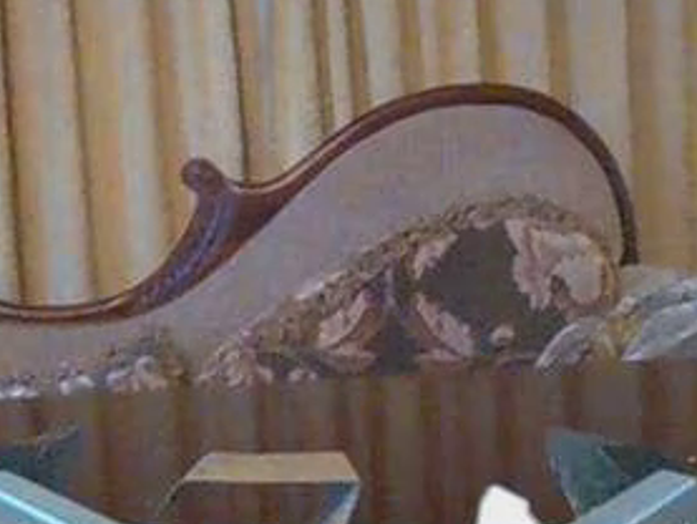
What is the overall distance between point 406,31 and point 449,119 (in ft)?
2.041

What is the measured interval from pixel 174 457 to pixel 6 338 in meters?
1.382

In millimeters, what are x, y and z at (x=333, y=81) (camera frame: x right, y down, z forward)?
(-38, -437, 2377)

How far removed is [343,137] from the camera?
1878mm

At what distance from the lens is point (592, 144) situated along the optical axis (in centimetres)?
189.9

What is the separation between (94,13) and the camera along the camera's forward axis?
2.303 meters

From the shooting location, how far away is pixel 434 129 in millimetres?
1852

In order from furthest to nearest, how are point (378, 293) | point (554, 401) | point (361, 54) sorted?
point (361, 54) > point (378, 293) > point (554, 401)

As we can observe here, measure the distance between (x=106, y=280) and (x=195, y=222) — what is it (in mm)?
607

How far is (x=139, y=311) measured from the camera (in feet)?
6.055

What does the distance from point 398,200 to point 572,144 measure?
354 millimetres

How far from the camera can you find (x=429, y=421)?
57.5cm

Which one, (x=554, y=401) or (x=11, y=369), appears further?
(x=11, y=369)

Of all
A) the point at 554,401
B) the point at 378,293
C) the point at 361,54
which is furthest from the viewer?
the point at 361,54

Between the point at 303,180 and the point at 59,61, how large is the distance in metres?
0.812

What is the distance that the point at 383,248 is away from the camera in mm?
1638

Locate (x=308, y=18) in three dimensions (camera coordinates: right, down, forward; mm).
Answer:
(-97, -581, 2334)

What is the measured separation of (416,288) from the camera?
1617mm

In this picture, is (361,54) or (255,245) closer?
(255,245)

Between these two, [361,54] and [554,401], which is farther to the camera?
[361,54]

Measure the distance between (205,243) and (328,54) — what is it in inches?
28.15

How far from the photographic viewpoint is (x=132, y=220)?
237.1cm

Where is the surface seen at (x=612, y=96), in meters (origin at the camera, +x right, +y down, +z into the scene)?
(0.638, -0.403, 2.433)
